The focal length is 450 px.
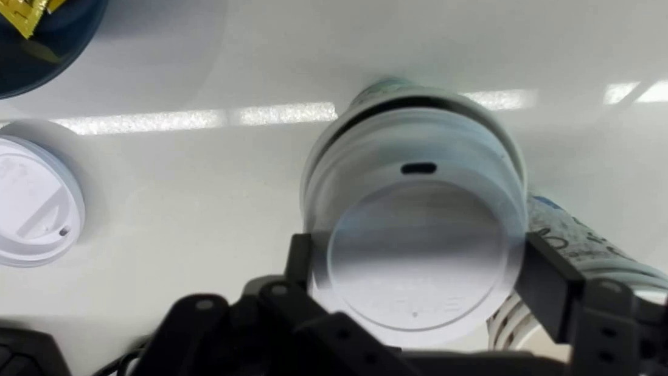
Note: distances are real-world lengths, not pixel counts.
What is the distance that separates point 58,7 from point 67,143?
8.8 centimetres

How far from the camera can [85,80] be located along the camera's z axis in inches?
10.96

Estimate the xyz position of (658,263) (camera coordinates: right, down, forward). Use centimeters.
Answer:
(22.5, 5.3, 30.8)

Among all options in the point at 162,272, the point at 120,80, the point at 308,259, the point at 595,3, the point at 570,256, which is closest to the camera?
the point at 308,259

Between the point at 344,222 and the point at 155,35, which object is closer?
the point at 344,222

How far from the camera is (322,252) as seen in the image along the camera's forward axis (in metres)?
0.150

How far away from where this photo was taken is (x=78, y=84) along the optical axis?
0.279 m

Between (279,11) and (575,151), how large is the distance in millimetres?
199

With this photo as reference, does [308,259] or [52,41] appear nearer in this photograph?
[308,259]

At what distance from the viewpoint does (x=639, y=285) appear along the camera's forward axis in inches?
6.32

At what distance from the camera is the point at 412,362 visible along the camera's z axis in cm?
9.3

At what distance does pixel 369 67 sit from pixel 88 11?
160 mm

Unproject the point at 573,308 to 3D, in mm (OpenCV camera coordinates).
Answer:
(68, 34, 127)

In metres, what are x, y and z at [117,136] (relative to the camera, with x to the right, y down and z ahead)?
(-0.141, -0.033, 0.292)

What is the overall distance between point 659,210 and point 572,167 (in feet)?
0.224

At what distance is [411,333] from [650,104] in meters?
0.216

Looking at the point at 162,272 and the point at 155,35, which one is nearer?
the point at 155,35

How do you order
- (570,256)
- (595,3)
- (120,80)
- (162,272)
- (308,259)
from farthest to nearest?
(162,272), (120,80), (595,3), (570,256), (308,259)

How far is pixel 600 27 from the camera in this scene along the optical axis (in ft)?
0.823

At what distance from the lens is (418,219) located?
0.144 m

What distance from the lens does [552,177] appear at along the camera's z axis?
11.32 inches

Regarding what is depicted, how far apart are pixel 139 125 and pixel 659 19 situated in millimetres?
310

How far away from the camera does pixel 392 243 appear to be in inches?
5.80
